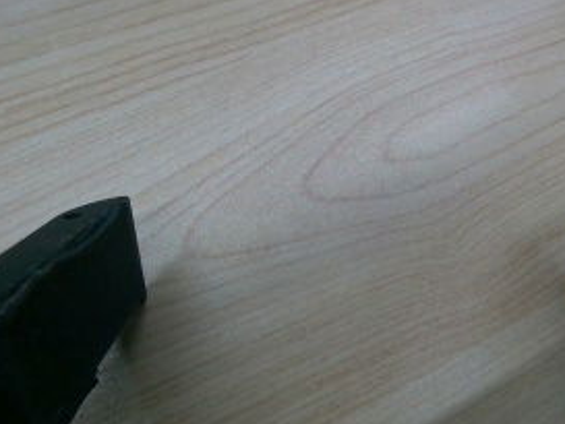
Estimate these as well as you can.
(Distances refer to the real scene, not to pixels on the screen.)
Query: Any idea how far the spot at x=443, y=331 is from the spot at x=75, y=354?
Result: 66 mm
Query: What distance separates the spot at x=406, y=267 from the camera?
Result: 94 mm
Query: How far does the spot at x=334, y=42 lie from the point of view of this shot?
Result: 123 mm
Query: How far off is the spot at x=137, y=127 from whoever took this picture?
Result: 116 mm
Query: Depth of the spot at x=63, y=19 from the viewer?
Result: 133 mm
